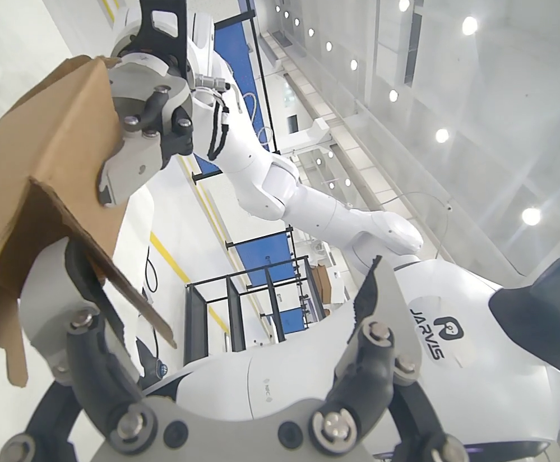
**Please report the distance between the lens and point column 370, row 227. Answer in feet. No need to be exact. Digits only.**
2

**Looking at this photo, what's the depth of point column 267, row 242 (feet)? No need to be exact. Digits only.**
13

**Is point column 504, row 11 nearer to the point the photo was taken from than point column 79, row 258? (Y/N)**
N

**I'd like to know which is nearer the camera: point column 403, row 402 or point column 222, row 332.**
point column 403, row 402

**Guess how far point column 75, row 46 is from the lens. Answer in feet. No need to be exact. Digits only.**
5

**Measure point column 403, row 402 to point column 75, row 46, straight line. Answer in feet. No need to be exact. Digits only.**
7

**Not the pixel distance, the real one: how far is point column 267, row 242 from point column 370, row 227 (feet)? No need to be exact. Digits only.**
11

